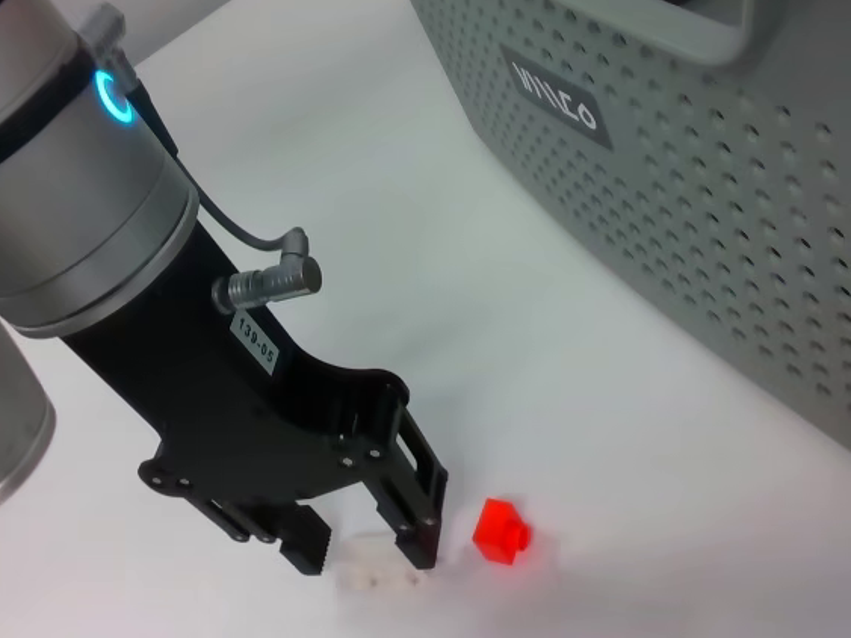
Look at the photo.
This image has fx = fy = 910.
The red block at (501, 529) is roughly 18 mm across.
The red block at (501, 529) lies at roughly 298 mm from the camera.
Measured point to point, the white block at (375, 566) and the red block at (501, 529) are 52 mm apart.
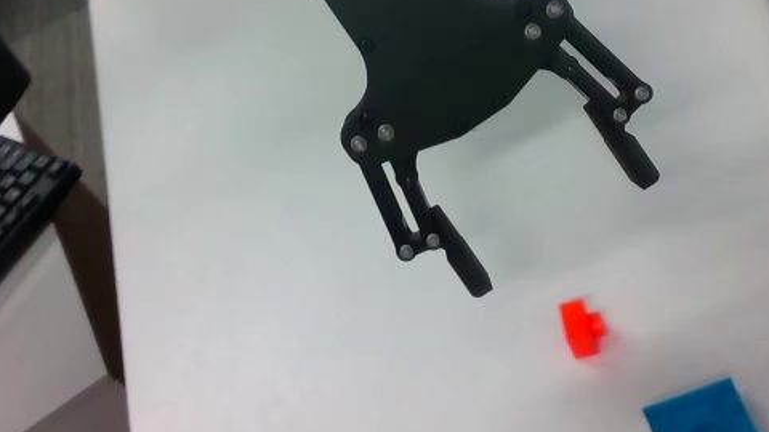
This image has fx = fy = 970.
The small red block is roughly 16 mm across.
The small red block lies at roughly 355 mm from the camera.
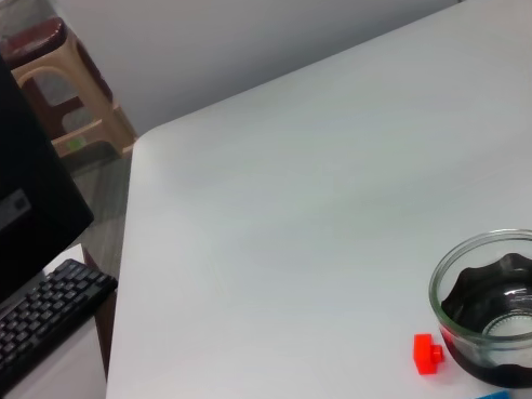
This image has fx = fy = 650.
The teacup lies at roughly 358 mm from the camera.
